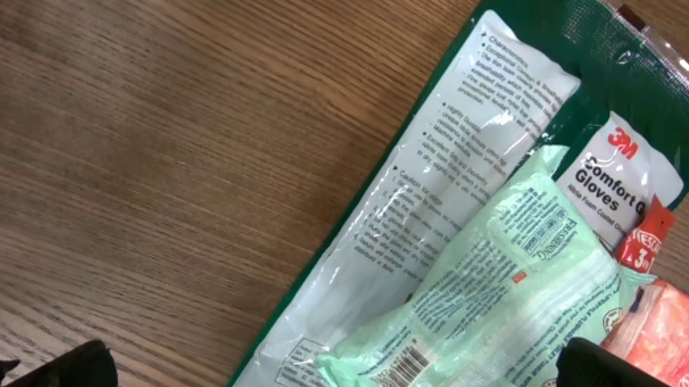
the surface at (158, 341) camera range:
7.2 in
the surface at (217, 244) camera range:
7.3 in
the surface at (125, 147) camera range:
7.0 in
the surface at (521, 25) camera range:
7.4 in
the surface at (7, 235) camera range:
6.8 in
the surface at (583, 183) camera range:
7.6 in
